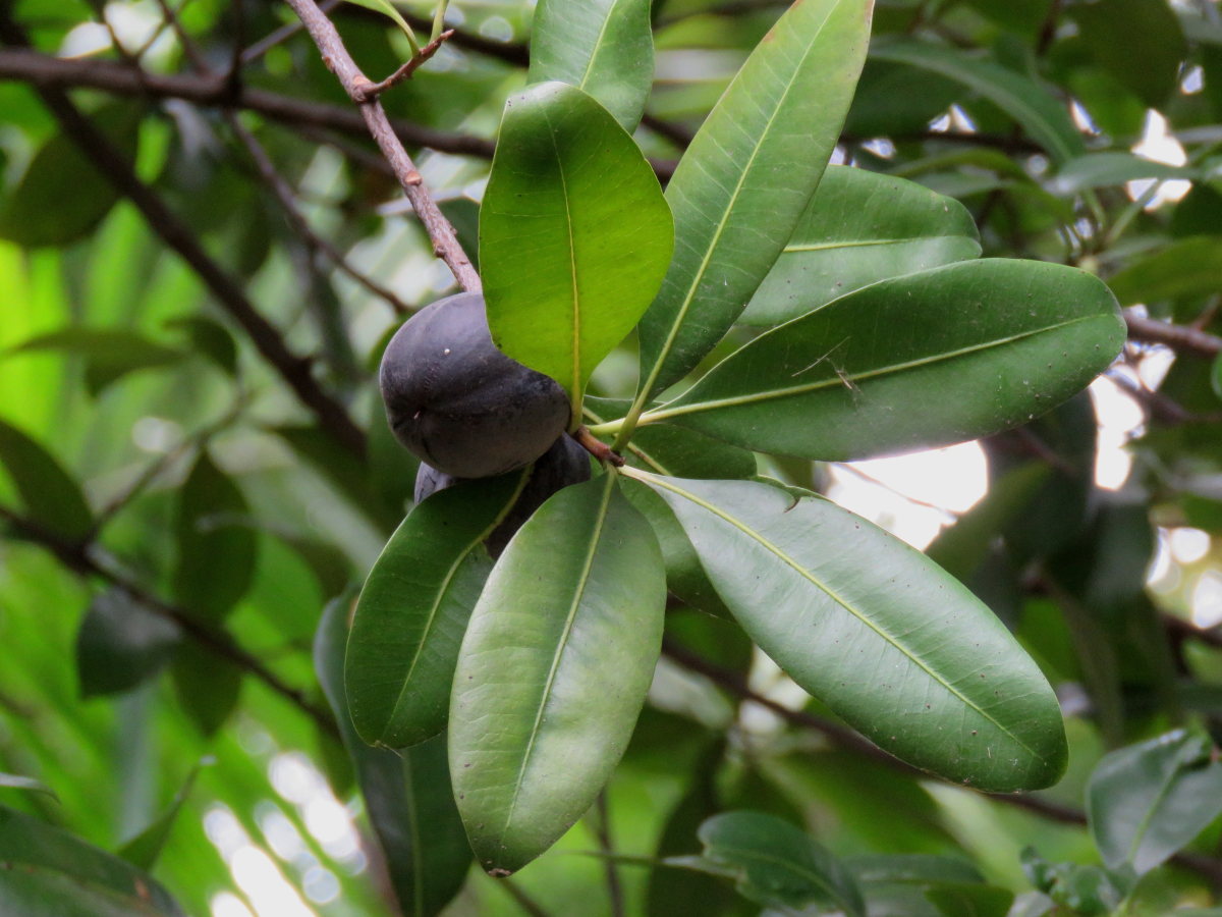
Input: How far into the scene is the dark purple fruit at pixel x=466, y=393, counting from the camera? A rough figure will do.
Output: 30 centimeters
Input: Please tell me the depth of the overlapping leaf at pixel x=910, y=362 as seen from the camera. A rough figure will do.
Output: 31 centimeters
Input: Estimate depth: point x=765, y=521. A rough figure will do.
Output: 31 centimeters
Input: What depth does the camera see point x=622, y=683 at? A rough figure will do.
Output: 29 centimeters
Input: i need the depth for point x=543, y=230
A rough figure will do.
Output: 28 centimeters
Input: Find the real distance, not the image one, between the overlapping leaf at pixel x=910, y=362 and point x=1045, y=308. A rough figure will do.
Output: 3 centimeters
